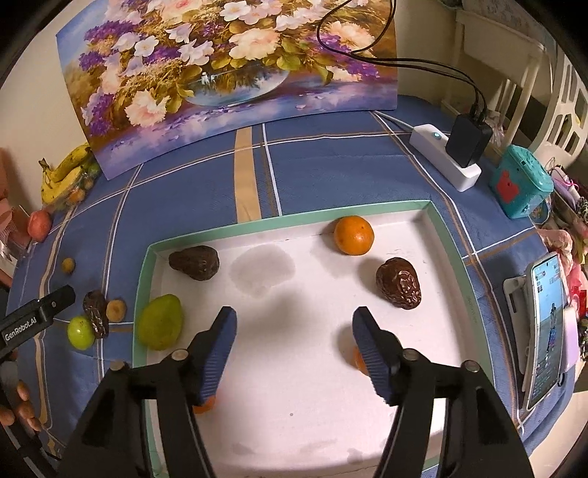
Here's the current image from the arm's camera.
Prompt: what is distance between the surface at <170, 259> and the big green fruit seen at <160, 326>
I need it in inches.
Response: 2.8 in

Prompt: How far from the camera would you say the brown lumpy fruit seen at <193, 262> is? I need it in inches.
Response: 7.3 in

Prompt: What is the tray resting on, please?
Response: A table with a blue plaid tablecloth.

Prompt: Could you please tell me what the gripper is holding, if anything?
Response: The gripper's jaws are open and don't appear to be holding anything.

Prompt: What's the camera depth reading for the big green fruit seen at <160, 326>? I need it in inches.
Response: 6.1 in

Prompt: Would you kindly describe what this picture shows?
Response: A black two-jawed gripper reaches over a white tray with a green rim holding a few fruits, on a table with more fruit, a phone and a power strip around it, and a floral picture behind.

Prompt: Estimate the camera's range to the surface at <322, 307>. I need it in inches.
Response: 7.2 in

